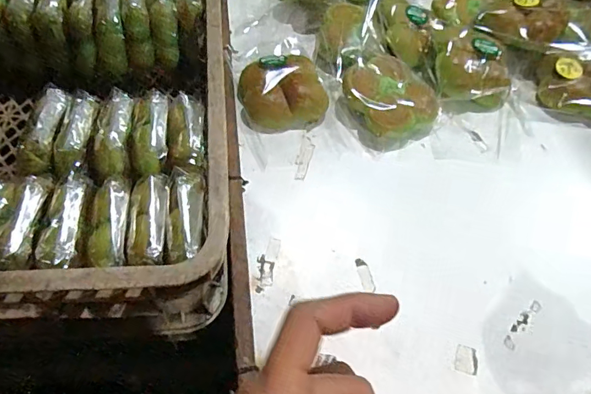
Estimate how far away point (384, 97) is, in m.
0.559
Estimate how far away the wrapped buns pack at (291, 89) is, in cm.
59.0
